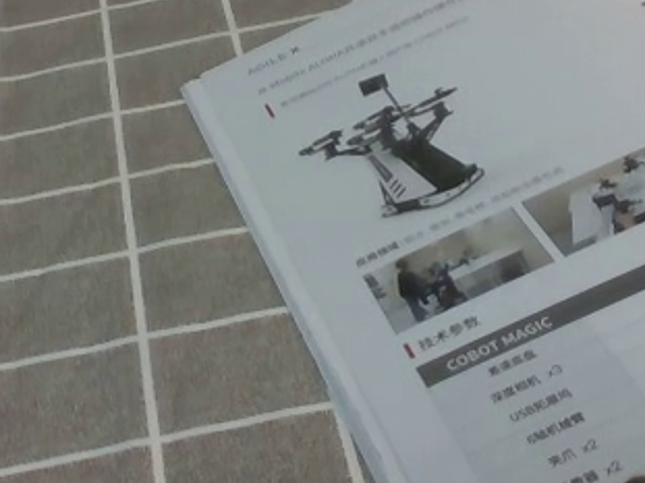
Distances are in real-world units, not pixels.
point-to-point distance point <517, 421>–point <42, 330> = 14.3 centimetres
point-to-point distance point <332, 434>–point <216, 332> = 5.2 centimetres
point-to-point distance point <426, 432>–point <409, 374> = 2.0 centimetres
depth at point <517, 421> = 31.4 centimetres
